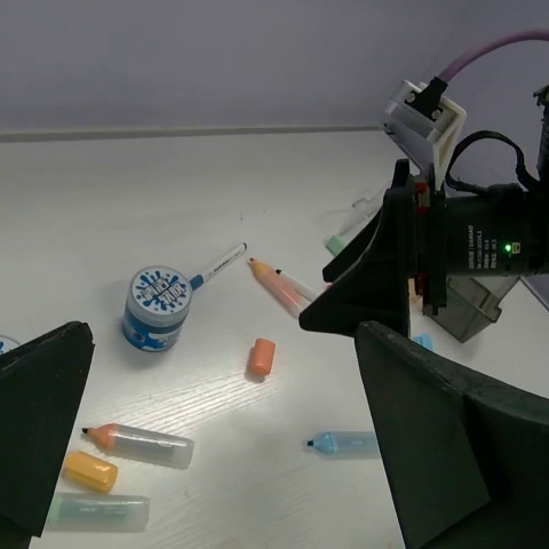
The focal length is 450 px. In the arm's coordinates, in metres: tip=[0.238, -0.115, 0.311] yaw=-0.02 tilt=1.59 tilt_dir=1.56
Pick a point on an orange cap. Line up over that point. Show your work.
Orange cap: at (263, 353)
Where the gripper would land: (131, 525)
Error right in the picture ≈ 0.117 m
Error up in the picture ≈ 0.174 m
Picture right, in the arm's axes = (cos(yaw), sin(yaw)) = (cos(-0.02), sin(-0.02)) = (1.000, -0.020)
Picture up, in the arm's axes = (-sin(yaw), cos(yaw)) = (0.020, 1.000)
Move = error right × picture right + error up × picture up = 0.117 × (1.000, -0.020) + 0.174 × (0.020, 1.000) = (0.120, 0.172) m
New position = tip + move = (0.238, -0.115) + (0.120, 0.172) = (0.358, 0.057) m
Length of the move = √(0.120² + 0.172²) = 0.210 m
Already lined up (within 0.02 m)? 0.210 ≥ 0.02, so no
